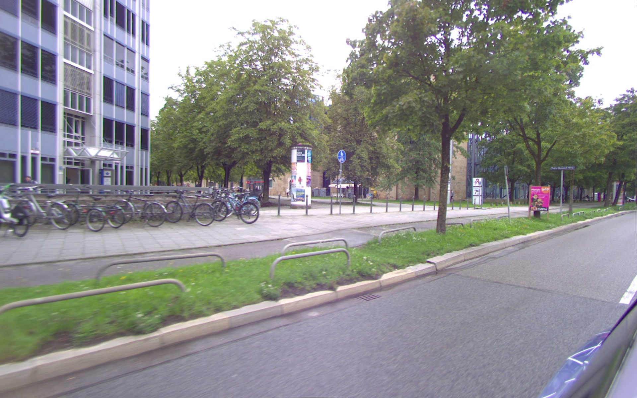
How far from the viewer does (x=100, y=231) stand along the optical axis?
8625 millimetres

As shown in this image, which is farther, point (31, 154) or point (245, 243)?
point (31, 154)

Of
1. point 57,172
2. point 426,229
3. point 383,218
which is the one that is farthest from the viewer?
point 57,172

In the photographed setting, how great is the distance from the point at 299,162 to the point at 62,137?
56.3 feet

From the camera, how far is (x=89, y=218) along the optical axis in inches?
368

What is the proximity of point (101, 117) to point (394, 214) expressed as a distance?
76.1ft

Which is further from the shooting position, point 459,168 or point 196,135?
point 459,168

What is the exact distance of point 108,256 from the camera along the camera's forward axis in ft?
20.5

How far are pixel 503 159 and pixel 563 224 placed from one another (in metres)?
25.1

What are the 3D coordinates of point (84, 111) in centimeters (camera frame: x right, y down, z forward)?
(-1690, -595, 2425)

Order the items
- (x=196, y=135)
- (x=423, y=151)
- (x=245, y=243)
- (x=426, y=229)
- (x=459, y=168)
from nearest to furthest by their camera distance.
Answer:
(x=245, y=243) → (x=426, y=229) → (x=196, y=135) → (x=423, y=151) → (x=459, y=168)

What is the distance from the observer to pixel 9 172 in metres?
19.3

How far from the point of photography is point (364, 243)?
28.8ft

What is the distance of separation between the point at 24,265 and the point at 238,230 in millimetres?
5159

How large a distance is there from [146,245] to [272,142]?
15.8 meters

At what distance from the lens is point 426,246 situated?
8.21 meters

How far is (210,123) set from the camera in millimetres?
24850

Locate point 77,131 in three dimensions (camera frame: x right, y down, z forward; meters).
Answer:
(-18.46, -4.79, 25.64)

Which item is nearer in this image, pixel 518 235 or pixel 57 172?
pixel 518 235

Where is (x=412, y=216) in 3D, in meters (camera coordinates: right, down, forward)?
(4.74, 1.00, 15.94)

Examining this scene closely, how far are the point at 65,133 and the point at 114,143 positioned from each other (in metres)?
3.47

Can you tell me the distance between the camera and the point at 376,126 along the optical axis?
11.9m

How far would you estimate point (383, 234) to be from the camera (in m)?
8.78
